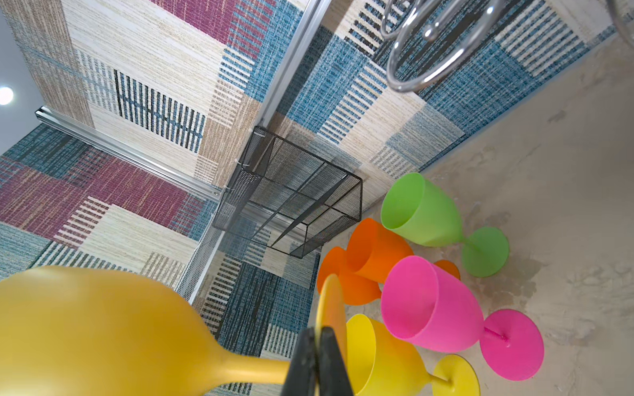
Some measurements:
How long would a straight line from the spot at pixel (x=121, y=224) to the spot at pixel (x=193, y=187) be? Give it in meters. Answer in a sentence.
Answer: Measured point to point, the spot at pixel (x=121, y=224) and the spot at pixel (x=193, y=187) are 0.224 m apart.
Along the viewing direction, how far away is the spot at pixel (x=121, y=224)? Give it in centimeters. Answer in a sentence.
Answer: The camera is separated from the spot at pixel (x=121, y=224) by 76.9 cm.
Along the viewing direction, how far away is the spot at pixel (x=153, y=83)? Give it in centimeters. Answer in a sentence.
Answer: The spot at pixel (x=153, y=83) lies at roughly 62.0 cm from the camera.
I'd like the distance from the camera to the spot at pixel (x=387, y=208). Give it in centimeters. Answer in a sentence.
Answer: From the lens, the spot at pixel (x=387, y=208) is about 40.9 cm away.
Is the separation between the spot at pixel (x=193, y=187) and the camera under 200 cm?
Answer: Yes
